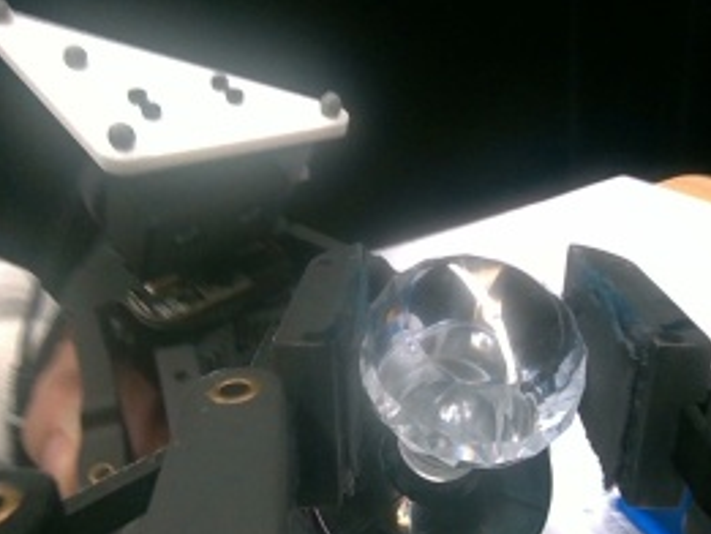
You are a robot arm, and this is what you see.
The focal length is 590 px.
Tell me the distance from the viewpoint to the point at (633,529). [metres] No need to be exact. 0.23 metres
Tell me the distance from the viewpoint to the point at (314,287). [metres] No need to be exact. 0.09 metres
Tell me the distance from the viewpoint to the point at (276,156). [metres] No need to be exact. 0.15 metres
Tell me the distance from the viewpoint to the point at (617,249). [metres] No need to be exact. 0.46 metres
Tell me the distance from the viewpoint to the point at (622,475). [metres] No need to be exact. 0.08 metres
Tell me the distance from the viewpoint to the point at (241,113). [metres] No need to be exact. 0.14 metres
